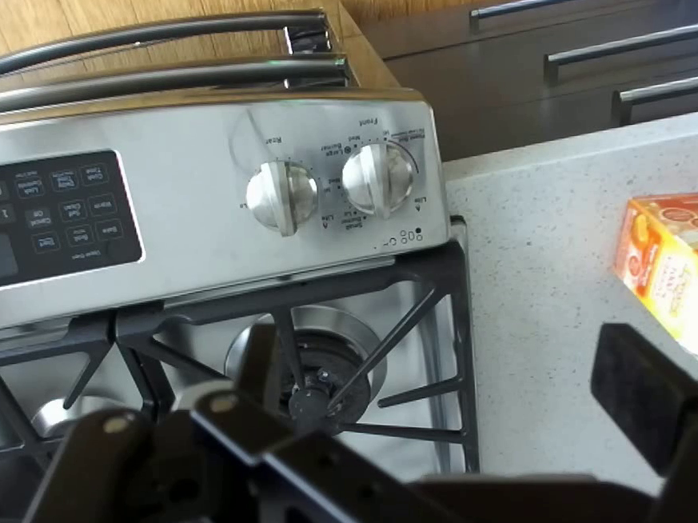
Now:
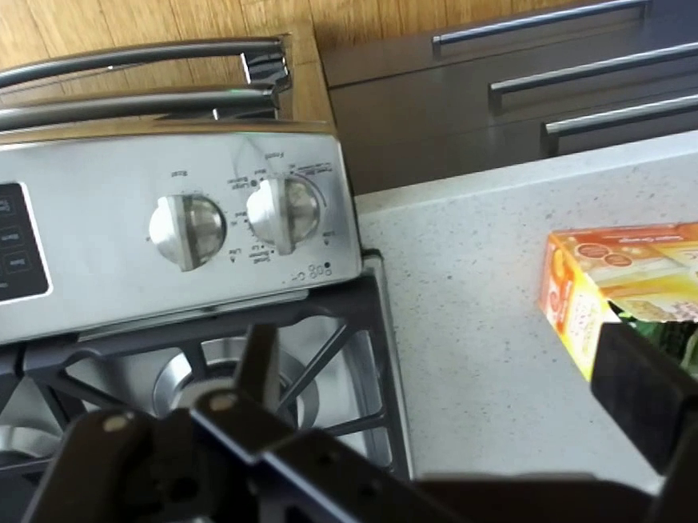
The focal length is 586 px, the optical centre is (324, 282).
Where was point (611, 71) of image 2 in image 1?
[665, 42]
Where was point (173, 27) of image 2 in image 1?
[197, 2]
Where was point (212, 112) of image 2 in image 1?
[282, 82]
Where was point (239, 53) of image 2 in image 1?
[281, 26]
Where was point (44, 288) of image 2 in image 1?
[137, 255]
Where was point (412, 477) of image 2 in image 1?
[477, 442]
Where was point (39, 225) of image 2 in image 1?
[133, 193]
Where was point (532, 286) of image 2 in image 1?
[607, 252]
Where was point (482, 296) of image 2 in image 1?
[558, 262]
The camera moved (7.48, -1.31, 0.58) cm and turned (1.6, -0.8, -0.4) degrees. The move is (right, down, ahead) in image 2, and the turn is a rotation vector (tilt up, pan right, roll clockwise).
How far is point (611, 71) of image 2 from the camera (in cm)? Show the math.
In image 1: (665, 42)
Lens distortion: small
With the camera's turn undone = (665, 42) rotated by (-1.6, 0.8, 0.4) degrees = (674, 61)
Disparity in x = 674 - 611 = 63 px
Pixels from centre = 674 - 324 = 350 px
Depth = (focal length * move right - pixels from centre * move ahead) / disparity = (586 * 7.48 - 350 * 0.58) / 63 = (4383.28 - 203) / 63 = 4180.28 / 63 = 66.4 cm
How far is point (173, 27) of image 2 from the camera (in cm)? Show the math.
In image 1: (197, 2)
Lens distortion: small
With the camera's turn undone = (197, 2) rotated by (-1.6, 0.8, 0.4) degrees = (209, 22)
Disparity in x = 209 - 173 = 36 px
Pixels from centre = 209 - 324 = -115 px
Depth = (focal length * move right - pixels from centre * move ahead) / disparity = (586 * 7.48 - (-115) * 0.58) / 36 = (4383.28 - (-66.7)) / 36 = 4449.98 / 36 = 123.6 cm
